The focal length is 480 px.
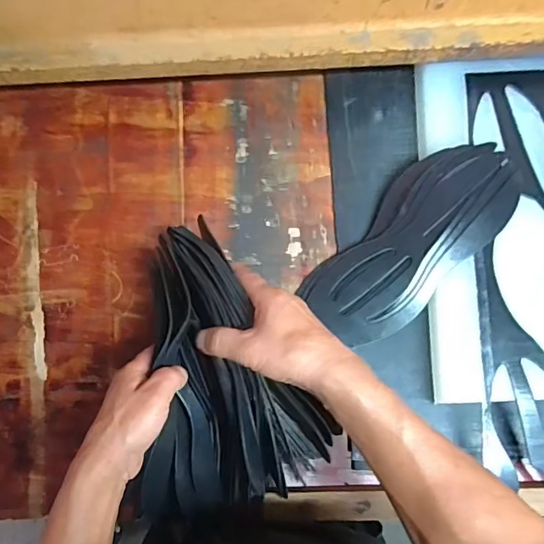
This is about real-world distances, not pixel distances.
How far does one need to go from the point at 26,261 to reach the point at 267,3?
0.360 meters

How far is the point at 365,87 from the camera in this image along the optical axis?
0.643 meters

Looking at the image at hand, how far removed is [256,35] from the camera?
55.0cm

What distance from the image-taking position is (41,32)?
1.620 ft

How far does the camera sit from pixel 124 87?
0.601 meters

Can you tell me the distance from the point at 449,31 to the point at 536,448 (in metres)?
0.439

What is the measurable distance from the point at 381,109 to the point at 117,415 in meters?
0.470

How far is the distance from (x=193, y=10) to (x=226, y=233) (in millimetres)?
214

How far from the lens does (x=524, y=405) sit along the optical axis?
555mm

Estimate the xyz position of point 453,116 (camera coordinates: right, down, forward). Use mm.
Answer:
(186, -157, 631)

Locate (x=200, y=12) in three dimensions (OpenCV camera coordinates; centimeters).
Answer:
(-7.8, -23.5, 51.0)

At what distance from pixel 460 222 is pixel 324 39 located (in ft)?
0.770

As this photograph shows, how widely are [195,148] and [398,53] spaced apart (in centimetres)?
22.5

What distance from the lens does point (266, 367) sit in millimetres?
407

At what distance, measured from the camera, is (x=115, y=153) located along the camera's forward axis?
583 millimetres

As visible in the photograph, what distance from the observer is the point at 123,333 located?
1.747ft

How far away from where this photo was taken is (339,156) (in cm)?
62.0

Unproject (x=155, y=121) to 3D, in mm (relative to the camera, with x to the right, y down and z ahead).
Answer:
(-148, -170, 602)
